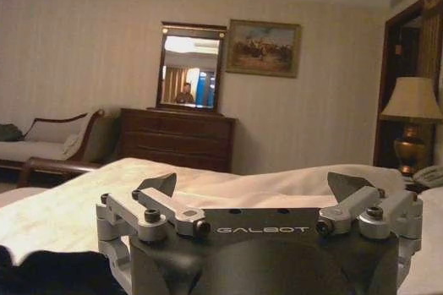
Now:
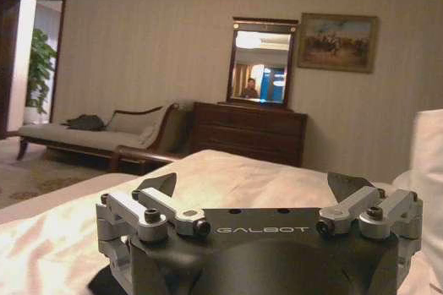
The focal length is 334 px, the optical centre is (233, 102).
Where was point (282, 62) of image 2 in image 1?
[212, 67]
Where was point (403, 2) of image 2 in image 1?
[323, 12]
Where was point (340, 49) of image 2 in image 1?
[266, 55]
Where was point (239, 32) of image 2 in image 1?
[168, 37]
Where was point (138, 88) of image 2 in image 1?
[60, 94]
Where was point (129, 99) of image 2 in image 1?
[51, 106]
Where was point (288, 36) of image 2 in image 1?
[217, 42]
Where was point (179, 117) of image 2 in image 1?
[104, 124]
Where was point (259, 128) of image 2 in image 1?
[188, 134]
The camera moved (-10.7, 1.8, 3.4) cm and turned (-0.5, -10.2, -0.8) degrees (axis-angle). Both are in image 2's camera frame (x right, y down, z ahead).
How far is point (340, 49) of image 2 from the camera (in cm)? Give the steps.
In image 1: (266, 55)
Lens distortion: small
With the camera's turn undone = (266, 55) rotated by (0.5, 10.2, 0.8) degrees = (329, 51)
Disparity in x = 329 - 340 = -11 px
Pixels from centre = 329 - 233 = 96 px
Depth = (focal length · move right - pixels from centre · move ahead) / disparity = (334 · (-10.7) - 96 · 3.4) / (-11) = (-3573.8 - 326.4) / (-11) = -3900.2 / (-11) = 354.6 cm
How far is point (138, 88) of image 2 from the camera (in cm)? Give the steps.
In image 1: (60, 94)
Lens distortion: small
With the camera's turn undone = (60, 94) rotated by (0.5, 10.2, 0.8) degrees = (130, 90)
Disparity in x = 130 - 138 = -8 px, too small to triangulate
Estimated depth ≈ 398.2 cm
